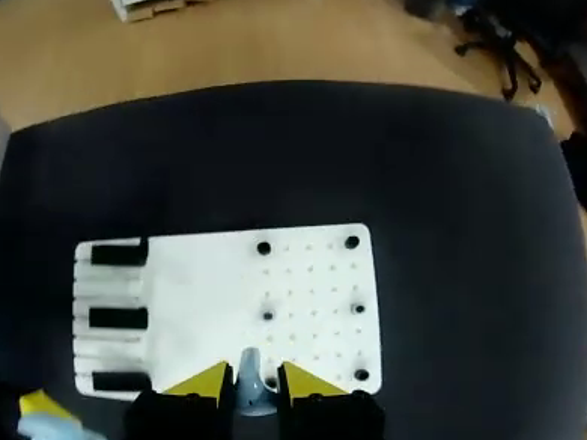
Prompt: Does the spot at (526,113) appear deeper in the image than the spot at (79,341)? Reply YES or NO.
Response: YES

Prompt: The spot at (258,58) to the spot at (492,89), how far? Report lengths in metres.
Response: 1.22 meters

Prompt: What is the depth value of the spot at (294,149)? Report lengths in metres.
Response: 0.33 meters

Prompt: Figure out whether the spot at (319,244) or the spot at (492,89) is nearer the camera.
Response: the spot at (319,244)

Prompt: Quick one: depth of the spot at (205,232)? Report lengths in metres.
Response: 0.30 meters

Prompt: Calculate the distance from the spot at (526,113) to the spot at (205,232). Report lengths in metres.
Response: 0.49 meters

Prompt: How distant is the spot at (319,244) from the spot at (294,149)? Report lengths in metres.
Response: 0.10 meters

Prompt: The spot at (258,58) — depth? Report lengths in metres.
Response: 1.33 meters

